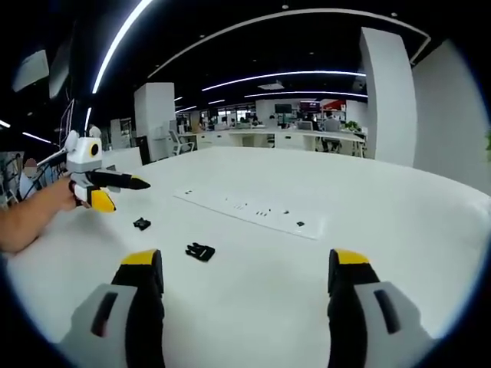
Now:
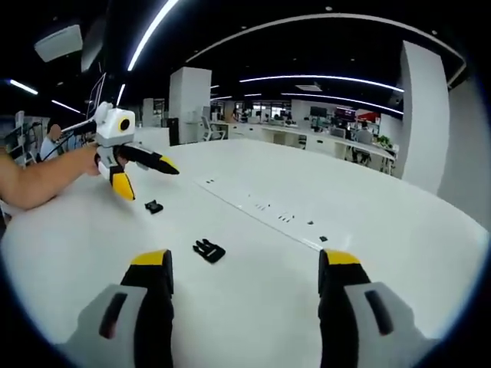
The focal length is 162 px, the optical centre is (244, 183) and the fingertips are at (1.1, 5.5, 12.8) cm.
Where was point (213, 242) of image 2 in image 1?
[203, 244]
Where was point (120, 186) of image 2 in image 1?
[99, 202]
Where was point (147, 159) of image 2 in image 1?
[118, 181]
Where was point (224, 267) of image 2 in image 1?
[215, 265]
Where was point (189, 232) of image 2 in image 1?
[178, 239]
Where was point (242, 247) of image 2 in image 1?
[231, 244]
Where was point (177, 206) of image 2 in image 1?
[163, 220]
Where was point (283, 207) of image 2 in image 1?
[260, 203]
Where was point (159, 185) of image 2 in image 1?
[142, 204]
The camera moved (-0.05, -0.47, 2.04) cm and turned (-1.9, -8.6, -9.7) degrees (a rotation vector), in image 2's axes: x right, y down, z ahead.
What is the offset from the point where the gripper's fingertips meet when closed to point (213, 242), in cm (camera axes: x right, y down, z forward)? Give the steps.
Same point in image 1: (203, 244)
Lens distortion: small
Without the rotation = (203, 244) rotated by (1.9, 8.6, 9.7) degrees = (220, 231)
Disparity in y = 231 − 242 = -11 px
Pixels from centre = 231 − 183 = 48 px
Depth = (focal length × move down − pixels from centre × move ahead) / disparity = (162 × (-0.47) − 48 × 2.04) / (-11) = (-76.14 − 97.92) / (-11) = -174.06 / (-11) = 15.8 cm
Right of the camera ≈ -3.2 cm
Down from the camera ≈ 6.2 cm
From the fingertips = (right, down, depth) − fingertips = (-3.2, 6.2, 15.8) − (1.1, 5.5, 12.8) = (-4.3, 0.7, 3.0) cm
Between the fingers? no
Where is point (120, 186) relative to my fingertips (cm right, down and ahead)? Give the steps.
Same point in image 1: (99, 202)
Lens distortion: too large to triangulate
Depth by eye ≈ 17.9 cm
Right of the camera ≈ -17.7 cm
Down from the camera ≈ 0.5 cm
From the fingertips = (right, down, depth) − fingertips = (-17.7, 0.5, 17.9) − (1.1, 5.5, 12.8) = (-18.8, -5.0, 5.1) cm
Between the fingers? no
